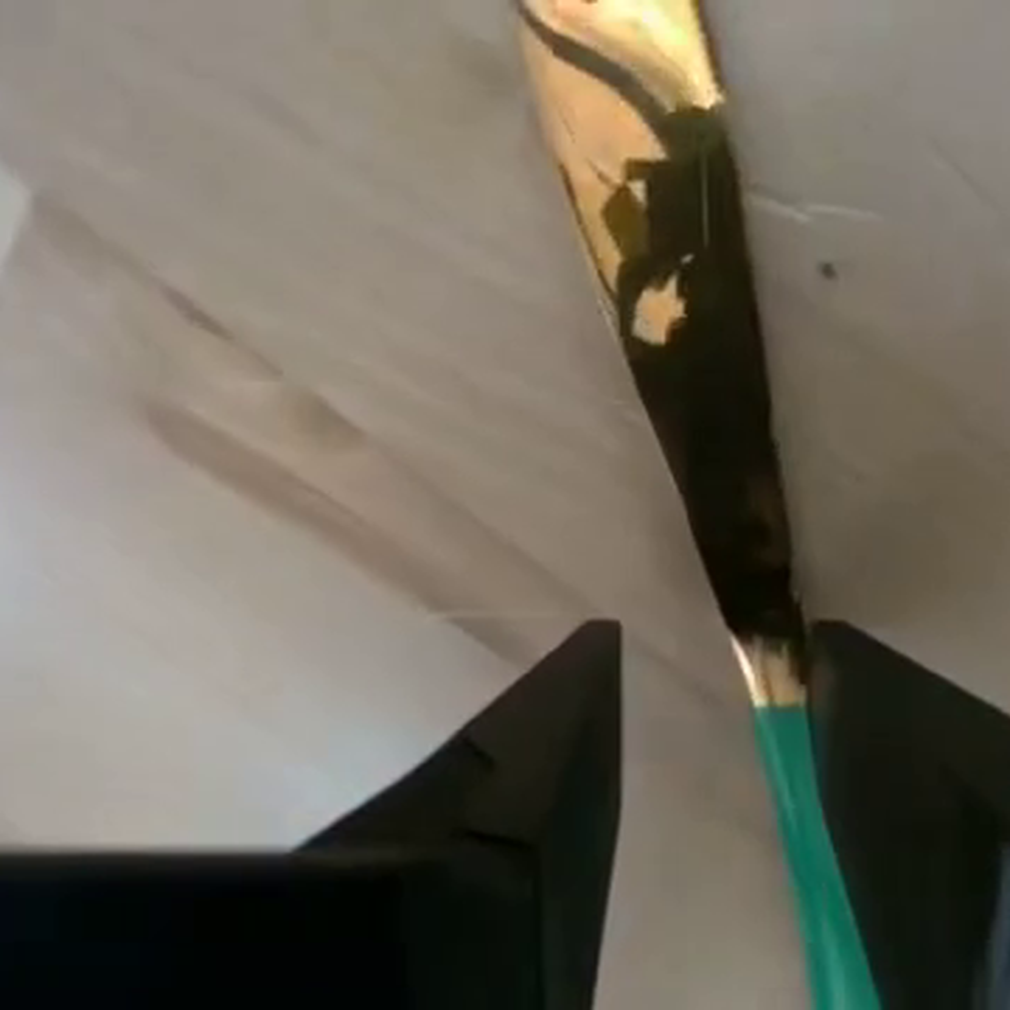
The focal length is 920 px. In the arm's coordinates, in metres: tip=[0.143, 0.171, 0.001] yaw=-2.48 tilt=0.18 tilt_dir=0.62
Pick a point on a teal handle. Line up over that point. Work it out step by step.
Teal handle: pixel (781, 756)
Spot straight below the gripper: (726, 658)
Offset right in the picture ≈ 0.008 m
Offset up in the picture ≈ -0.010 m
Picture right, in the arm's axes = (cos(yaw), sin(yaw)) = (cos(-2.48), sin(-2.48)) = (-0.789, -0.614)
Picture up, in the arm's axes = (-sin(yaw), cos(yaw)) = (0.614, -0.789)
Move = offset right × picture right + offset up × picture up = 0.008 × (-0.789, -0.614) + (-0.010) × (0.614, -0.789) = (-0.012, 0.003) m
Target = tip + move = (0.143, 0.171) + (-0.012, 0.003) = (0.131, 0.174) m
Length of the move = √((-0.012)² + 0.003²) = 0.012 m
Lined up before the move (within 0.02 m)? 0.012 < 0.02, so yes
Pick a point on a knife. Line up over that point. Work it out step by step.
Knife: pixel (685, 366)
Spot straight below the gripper: (726, 658)
Offset right in the picture ≈ -0.004 m
Offset up in the picture ≈ 0.035 m
Picture right, in the arm's axes = (cos(yaw), sin(yaw)) = (cos(-2.48), sin(-2.48)) = (-0.789, -0.614)
Picture up, in the arm's axes = (-sin(yaw), cos(yaw)) = (0.614, -0.789)
Move = offset right × picture right + offset up × picture up = -0.004 × (-0.789, -0.614) + 0.035 × (0.614, -0.789) = (0.025, -0.025) m
Target = tip + move = (0.143, 0.171) + (0.025, -0.025) = (0.168, 0.146) m
Length of the move = √(0.025² + (-0.025)²) = 0.035 m
Lined up before the move (within 0.02 m)? 0.035 ≥ 0.02, so no
